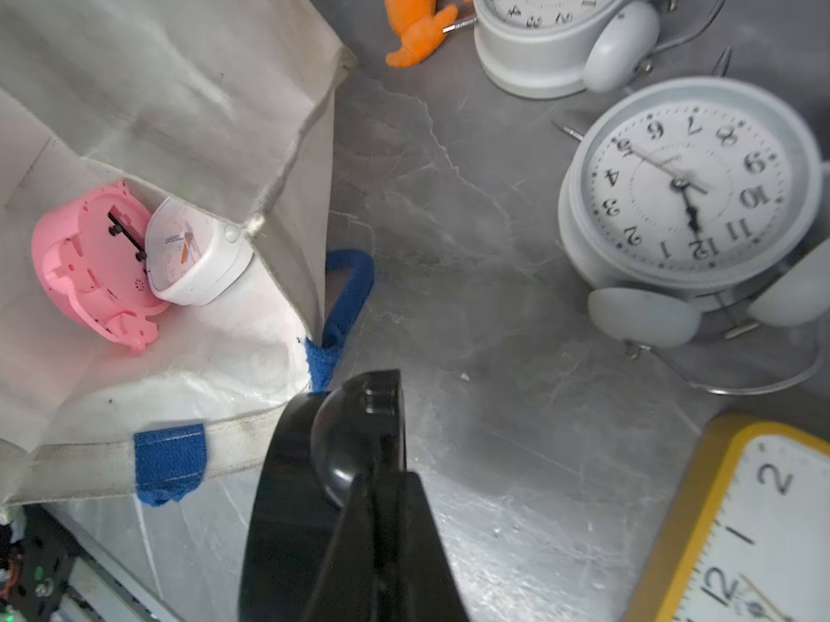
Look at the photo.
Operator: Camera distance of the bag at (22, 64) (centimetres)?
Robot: ~14.0 centimetres
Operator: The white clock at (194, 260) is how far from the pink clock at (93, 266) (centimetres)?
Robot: ~6.9 centimetres
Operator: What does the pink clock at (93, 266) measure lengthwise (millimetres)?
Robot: ~106 millimetres
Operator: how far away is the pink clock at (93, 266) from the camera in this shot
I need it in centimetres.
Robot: ~30.0 centimetres
